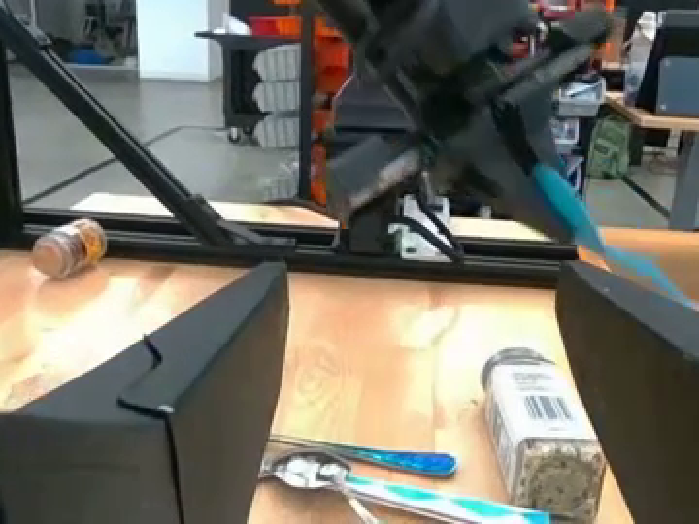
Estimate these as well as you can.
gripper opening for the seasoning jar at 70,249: 4.1 centimetres.
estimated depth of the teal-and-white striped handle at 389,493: 30.9 centimetres.
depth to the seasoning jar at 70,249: 54.4 centimetres.
